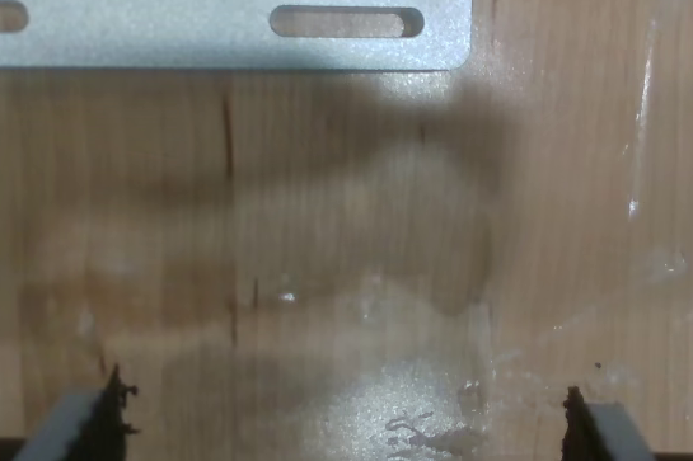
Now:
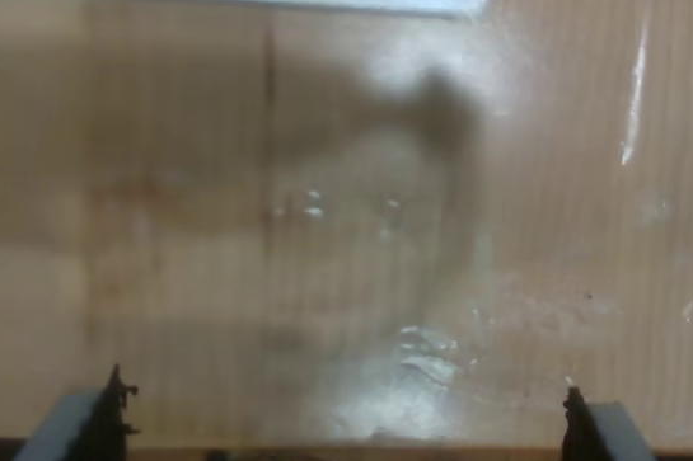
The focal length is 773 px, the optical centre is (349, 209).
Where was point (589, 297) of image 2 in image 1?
[598, 369]
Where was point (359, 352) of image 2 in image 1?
[346, 447]
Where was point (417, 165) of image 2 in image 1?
[401, 237]
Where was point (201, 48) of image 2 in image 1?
[147, 124]
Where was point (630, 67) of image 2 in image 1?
[632, 115]
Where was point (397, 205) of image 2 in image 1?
[380, 282]
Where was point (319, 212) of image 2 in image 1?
[291, 297]
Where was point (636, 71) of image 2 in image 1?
[640, 118]
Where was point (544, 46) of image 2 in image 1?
[536, 97]
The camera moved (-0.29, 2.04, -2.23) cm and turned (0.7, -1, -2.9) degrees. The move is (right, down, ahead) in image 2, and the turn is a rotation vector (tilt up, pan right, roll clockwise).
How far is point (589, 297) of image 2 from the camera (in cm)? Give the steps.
In image 1: (598, 369)
Lens distortion: small
Without the rotation = (598, 369) rotated by (-0.7, 1, 2.9) degrees = (605, 393)
Parallax in y = 393 − 297 = 96 px
Pixels from centre = 393 − 209 = 184 px
Depth = (focal length × move down − pixels from centre × move ahead) ÷ parallax = (773 × 2.04 − 184 × (-2.23)) ÷ 96 = (1576.92 − (-410.32)) ÷ 96 = 1987.24 ÷ 96 = 20.7 cm
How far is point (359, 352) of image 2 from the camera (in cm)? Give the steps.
In image 1: (346, 447)
Lens distortion: small
Without the rotation = (346, 447) rotated by (-0.7, 1, 2.9) degrees = (347, 457)
Parallax in y = 457 − 352 = 105 px
Pixels from centre = 457 − 209 = 248 px
Depth = (focal length × move down − pixels from centre × move ahead) ÷ parallax = (773 × 2.04 − 248 × (-2.23)) ÷ 105 = (1576.92 − (-553.04)) ÷ 105 = 2129.96 ÷ 105 = 20.3 cm
